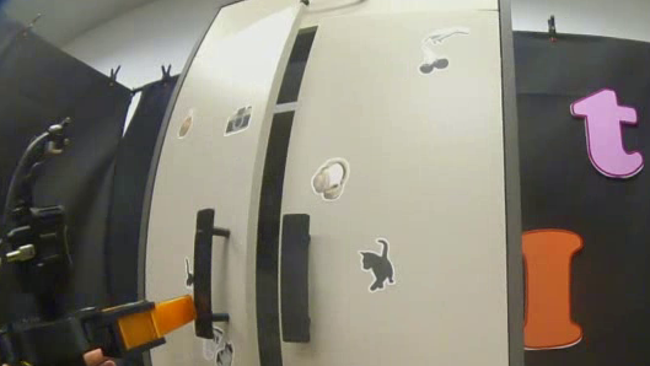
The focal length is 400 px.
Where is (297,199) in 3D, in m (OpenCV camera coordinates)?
(-0.029, 0.019, 0.415)

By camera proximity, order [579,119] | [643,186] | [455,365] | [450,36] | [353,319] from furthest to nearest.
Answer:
[579,119], [643,186], [450,36], [353,319], [455,365]

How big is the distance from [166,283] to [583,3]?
5.794 ft

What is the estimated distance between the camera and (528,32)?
92.6cm

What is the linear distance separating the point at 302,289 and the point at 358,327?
67 millimetres

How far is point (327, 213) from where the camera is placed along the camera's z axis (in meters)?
0.396

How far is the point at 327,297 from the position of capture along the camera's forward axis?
0.367 meters

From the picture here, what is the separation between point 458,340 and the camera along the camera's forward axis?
0.305m

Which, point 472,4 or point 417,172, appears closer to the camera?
point 417,172

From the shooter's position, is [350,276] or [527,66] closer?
[350,276]

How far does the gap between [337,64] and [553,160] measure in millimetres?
568

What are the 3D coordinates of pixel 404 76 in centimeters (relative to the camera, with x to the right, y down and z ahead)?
(8.0, -13.6, 42.4)

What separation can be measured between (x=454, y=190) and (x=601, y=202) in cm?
56.0

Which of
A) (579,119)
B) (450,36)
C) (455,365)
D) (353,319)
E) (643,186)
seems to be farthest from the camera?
(579,119)

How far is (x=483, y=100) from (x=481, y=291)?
0.725 feet

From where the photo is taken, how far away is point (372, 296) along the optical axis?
35.0 cm

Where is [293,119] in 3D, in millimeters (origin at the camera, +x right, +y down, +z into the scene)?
(-41, -83, 458)

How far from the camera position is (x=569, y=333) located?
0.612 metres

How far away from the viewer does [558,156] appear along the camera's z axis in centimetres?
75.0

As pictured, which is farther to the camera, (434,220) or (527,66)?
(527,66)

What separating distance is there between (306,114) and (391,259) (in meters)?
0.213

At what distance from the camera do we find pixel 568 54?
850 mm

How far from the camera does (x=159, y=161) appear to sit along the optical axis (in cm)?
51.5
